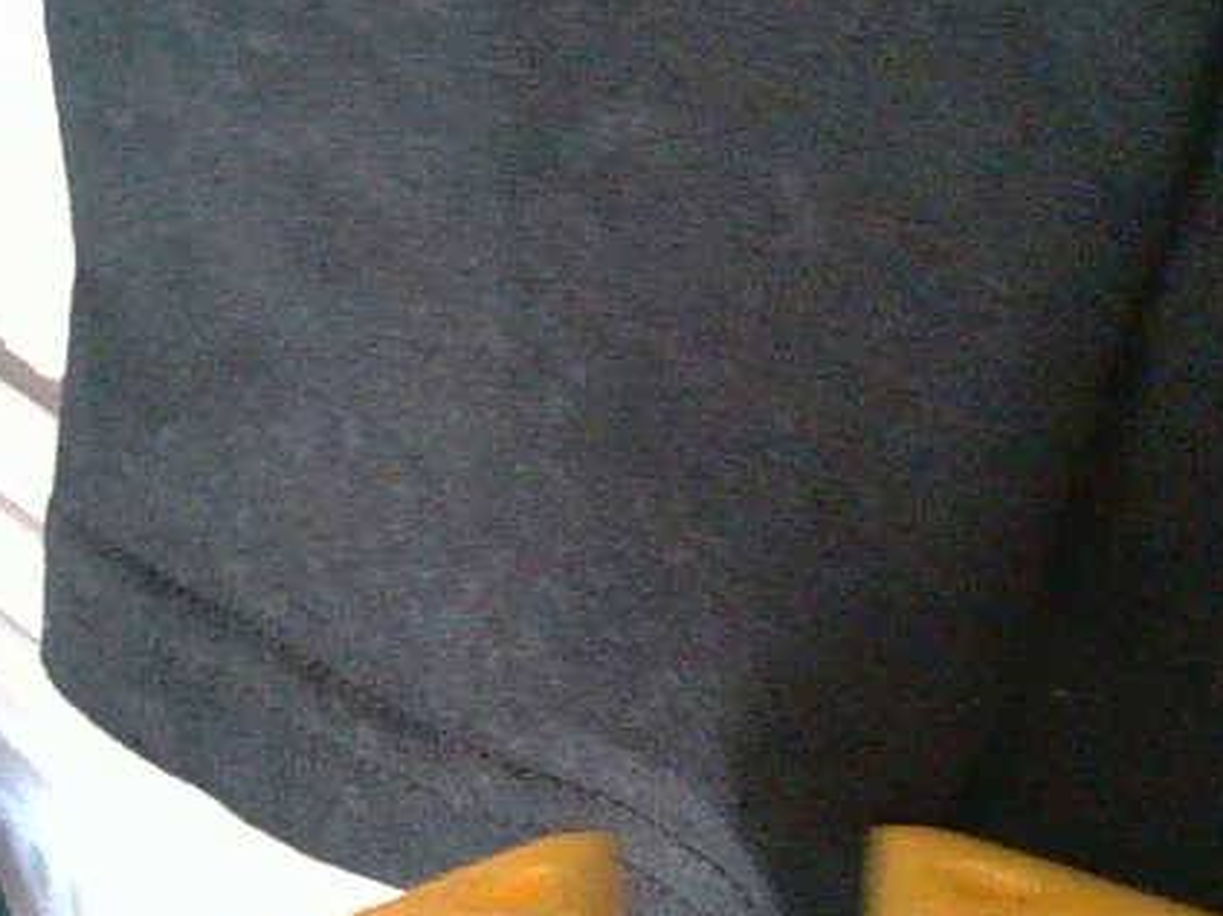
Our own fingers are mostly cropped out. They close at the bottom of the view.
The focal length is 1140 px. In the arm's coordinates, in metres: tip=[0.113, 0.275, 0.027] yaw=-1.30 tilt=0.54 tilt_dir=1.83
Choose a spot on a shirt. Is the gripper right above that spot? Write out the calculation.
Shirt: pixel (668, 250)
Going straight down, the gripper lands at: (785, 831)
Error right in the image ≈ -0.010 m
Error up in the image ≈ 0.050 m
Image right, in the arm's axes = (cos(yaw), sin(yaw)) = (cos(-1.30), sin(-1.30)) = (0.267, -0.964)
Image up, in the arm's axes = (-sin(yaw), cos(yaw)) = (0.964, 0.267)
Move = error right × image right + error up × image up = -0.010 × (0.267, -0.964) + 0.050 × (0.964, 0.267) = (0.046, 0.023) m
New position = tip + move = (0.113, 0.275) + (0.046, 0.023) = (0.159, 0.298) m
Distance to move = √(0.046² + 0.023²) = 0.051 m
Lined up (within 0.02 m)? 0.051 ≥ 0.02, so no
